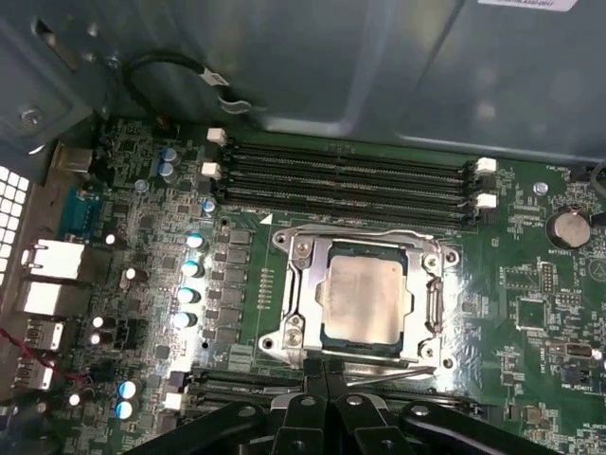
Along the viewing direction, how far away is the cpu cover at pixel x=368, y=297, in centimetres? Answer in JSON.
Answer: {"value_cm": 19.3}
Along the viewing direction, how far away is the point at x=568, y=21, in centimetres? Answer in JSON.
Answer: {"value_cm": 12.6}
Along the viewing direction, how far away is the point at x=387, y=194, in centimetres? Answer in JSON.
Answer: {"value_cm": 21.0}
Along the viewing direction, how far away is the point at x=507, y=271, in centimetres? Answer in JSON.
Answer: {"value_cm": 20.6}
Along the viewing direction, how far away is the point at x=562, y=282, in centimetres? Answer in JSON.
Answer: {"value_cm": 20.5}
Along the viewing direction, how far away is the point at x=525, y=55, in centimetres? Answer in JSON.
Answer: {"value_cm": 14.3}
